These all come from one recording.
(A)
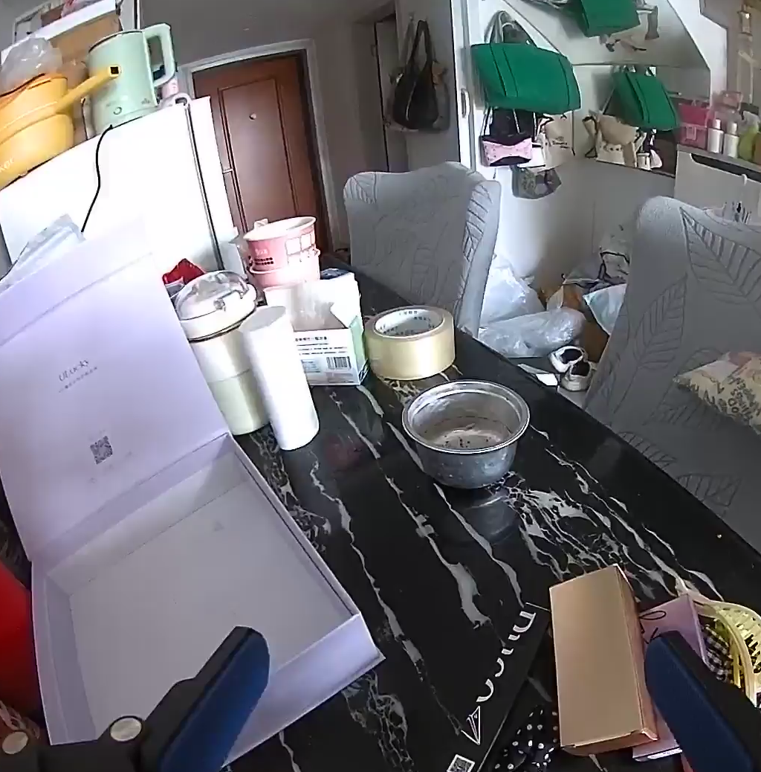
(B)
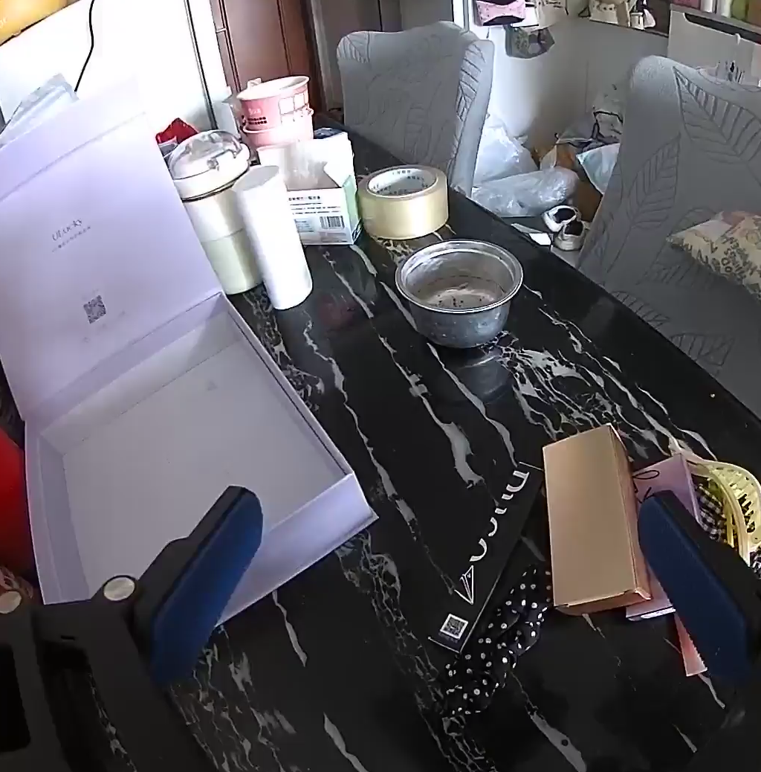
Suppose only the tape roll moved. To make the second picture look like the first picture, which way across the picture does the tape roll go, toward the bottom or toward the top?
toward the bottom
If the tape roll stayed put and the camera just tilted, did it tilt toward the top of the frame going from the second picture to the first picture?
yes
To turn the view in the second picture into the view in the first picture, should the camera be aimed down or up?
up
